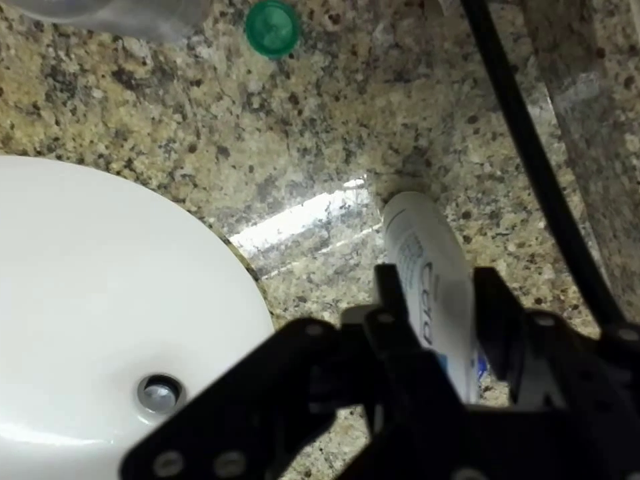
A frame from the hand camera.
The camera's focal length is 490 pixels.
Question: Check: the spot at pixel [343, 53] nearer than 0.7m to camera?
Answer: Yes.

Question: how far the lid at [408, 203] from the spot at pixel [173, 200]
(Unit: m) Answer in a sentence.
Answer: The distance is about 0.154m.

Question: Now find how far the spot at pixel [505, 293] is from the spot at pixel [343, 53]. (Unit: m) Tell me briefly.
Answer: 0.202m or so.

Question: Can you tell how far the lid at [408, 203] is from the camera? (Unit: m) Tell me briefly.
Answer: Around 0.290m.

Question: I need to know: is the spot at pixel [551, 209] over 0.07m from the camera?
Answer: Yes.

Question: Along the optical axis, what's the offset from the spot at pixel [505, 293] to the spot at pixel [63, 413]? (Unit: m) Tell me briefly.
Answer: Close to 0.257m.

Question: What distance separates the spot at pixel [605, 29] from the camera? (Unit: m) Answer in a sentence.
Answer: The camera is 0.213m from the spot at pixel [605, 29].

Question: Distance of the spot at pixel [173, 200] from the lens? (Unit: m) Answer in a sentence.
Answer: That's 0.329m.

